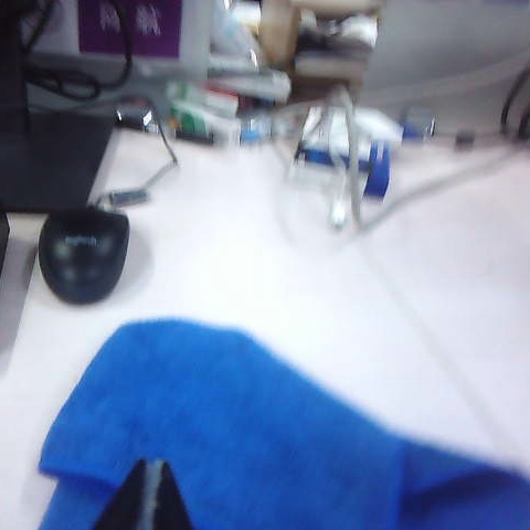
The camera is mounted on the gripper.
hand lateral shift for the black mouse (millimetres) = 72 to the left
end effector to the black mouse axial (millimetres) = 232
